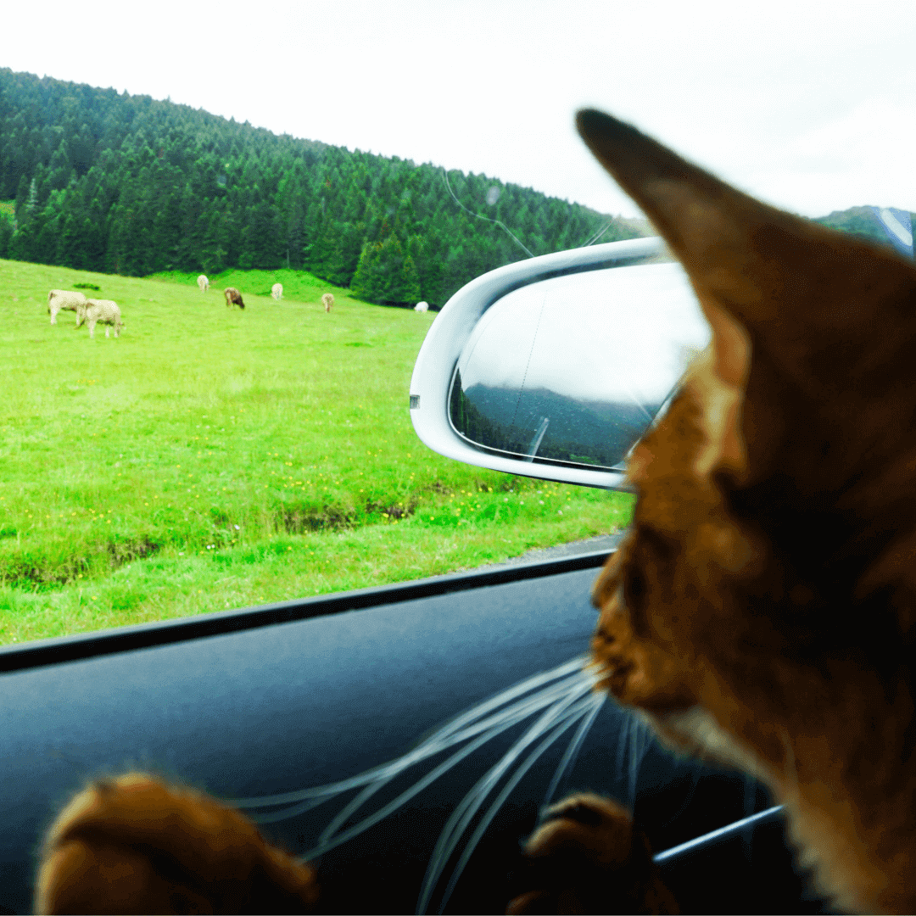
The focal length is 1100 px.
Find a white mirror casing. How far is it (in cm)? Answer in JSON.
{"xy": [559, 362], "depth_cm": 65.9}
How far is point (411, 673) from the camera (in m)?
0.422
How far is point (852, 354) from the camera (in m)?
0.213
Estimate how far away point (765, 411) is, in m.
0.221
